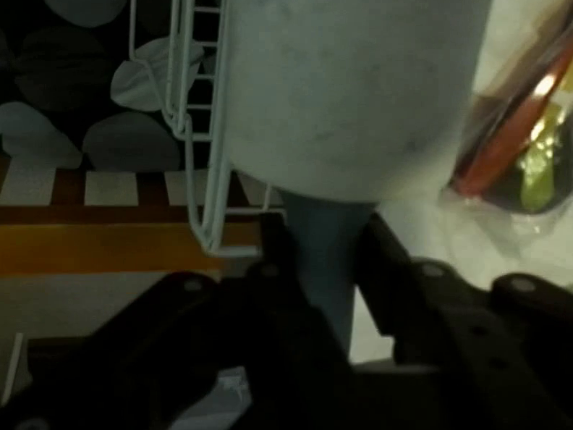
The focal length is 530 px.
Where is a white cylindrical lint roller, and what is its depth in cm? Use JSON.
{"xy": [358, 6], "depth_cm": 10.8}
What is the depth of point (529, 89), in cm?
19.1
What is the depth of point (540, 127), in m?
0.193
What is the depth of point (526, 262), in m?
0.244
